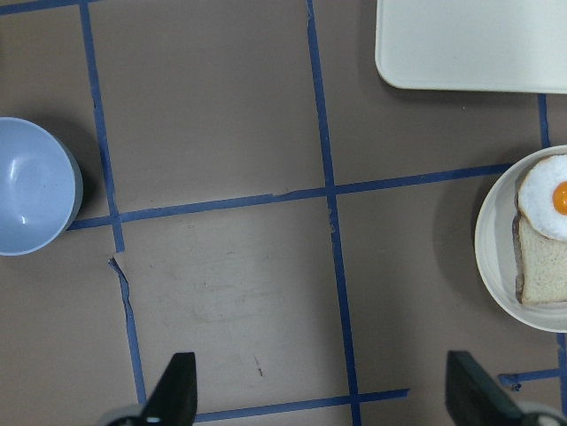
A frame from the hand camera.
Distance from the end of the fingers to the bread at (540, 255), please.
37.8cm.

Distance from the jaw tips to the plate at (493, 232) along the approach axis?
29.1cm.

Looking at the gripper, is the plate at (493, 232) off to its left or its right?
Right.

